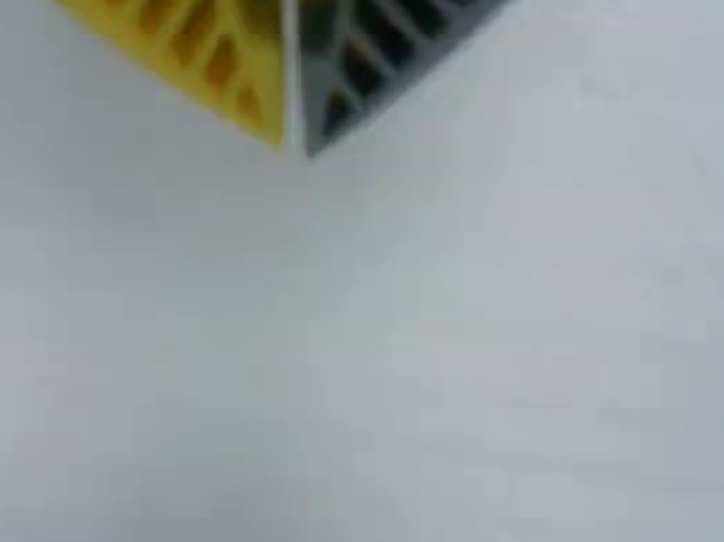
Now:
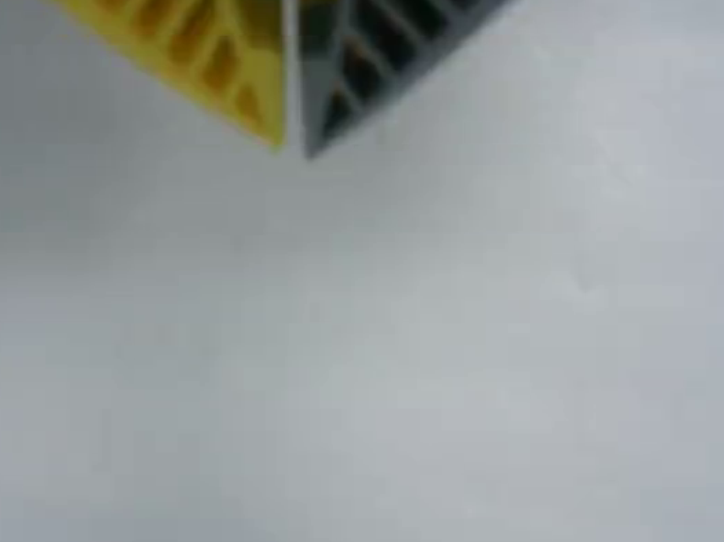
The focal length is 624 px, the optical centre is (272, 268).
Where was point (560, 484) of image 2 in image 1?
out of view
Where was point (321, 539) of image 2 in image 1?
out of view
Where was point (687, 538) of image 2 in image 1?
out of view
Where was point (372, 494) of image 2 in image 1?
out of view
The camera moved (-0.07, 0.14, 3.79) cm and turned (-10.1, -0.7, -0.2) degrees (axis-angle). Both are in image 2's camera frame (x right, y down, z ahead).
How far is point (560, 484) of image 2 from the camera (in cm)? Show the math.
Match in image 1: out of view, so can't triangulate
Depth by eye ≈ 15.9 cm
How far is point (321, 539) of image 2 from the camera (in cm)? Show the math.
Match in image 1: out of view, so can't triangulate
Depth by eye ≈ 15.3 cm
